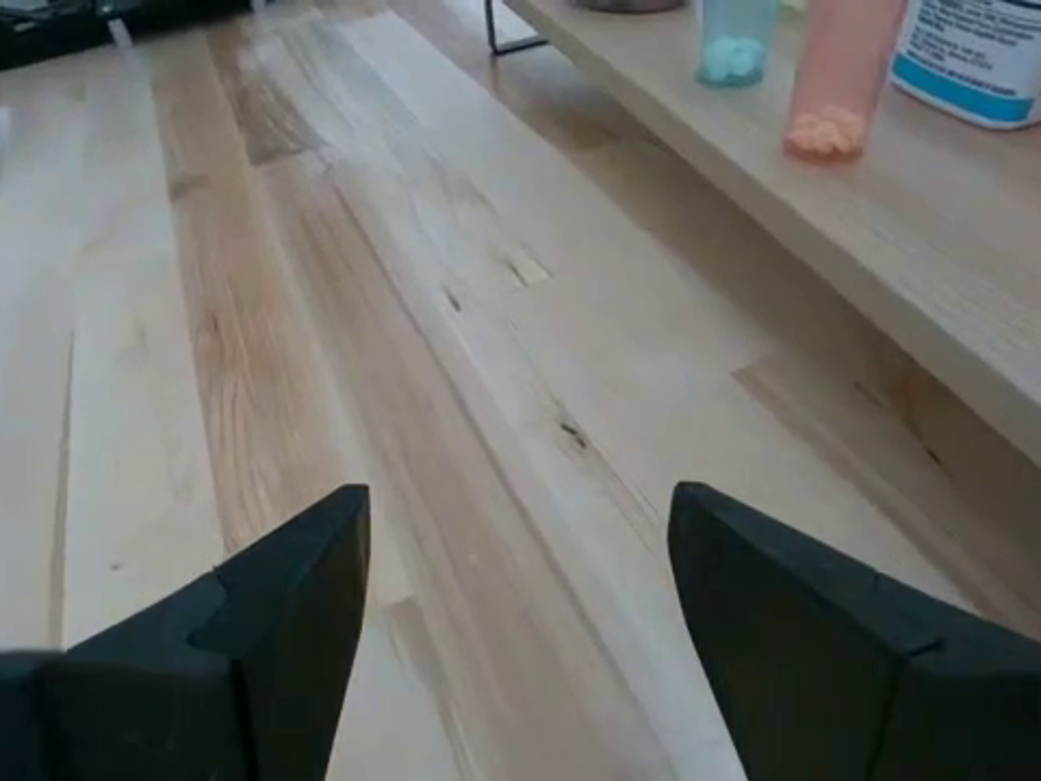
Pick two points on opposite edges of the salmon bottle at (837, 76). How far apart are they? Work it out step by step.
Real size ≈ 2.3 cm
Endpoints: (798, 69), (883, 85)
Size in pixels = √((883 - 798)² + (85 - 69)²) = 86 px
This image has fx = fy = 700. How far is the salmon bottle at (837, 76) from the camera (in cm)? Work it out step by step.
Distance = focal length · real size / size in pixels = 700 · 2.3 / 86 = 18.7 cm
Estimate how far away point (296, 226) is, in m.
0.308
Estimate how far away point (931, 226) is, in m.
0.176
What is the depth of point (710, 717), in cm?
14.5
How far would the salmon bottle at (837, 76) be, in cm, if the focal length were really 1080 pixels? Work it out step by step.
Distance = focal length · real size / size in pixels = 1080 · 2.3 / 86 = 28.9 cm
